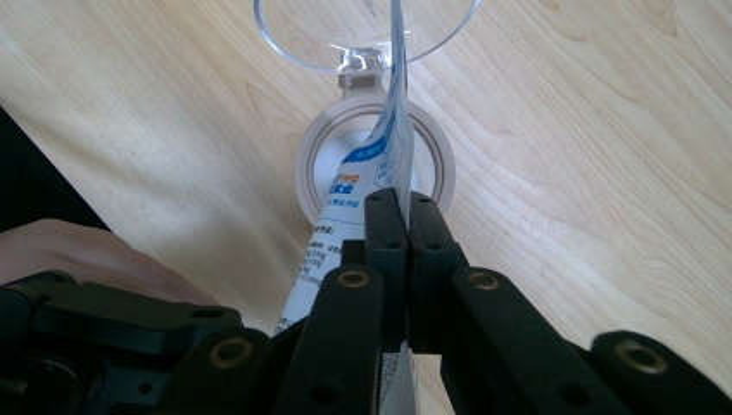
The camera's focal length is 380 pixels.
How far does the spot at pixel (201,256) lie from the point of view of this shot? Report lengths in centimeters. Number only.
Answer:
26.4
In this picture, how far from the camera is the spot at pixel (565,121)? Report lengths in centimeters. Number only.
Answer:
28.8
Range to the spot at pixel (646,246)? Report lengths in centimeters. Number only.
Answer:
28.9
Not the pixel distance, the real one: how far is the spot at pixel (570,31) from the spot at pixel (565,121)? Report lengths in centimeters. Number only.
Answer:
7.1
So how far away from us is the spot at pixel (216,135) in this picture? Report lengths in centimeters. Number only.
Answer:
26.8
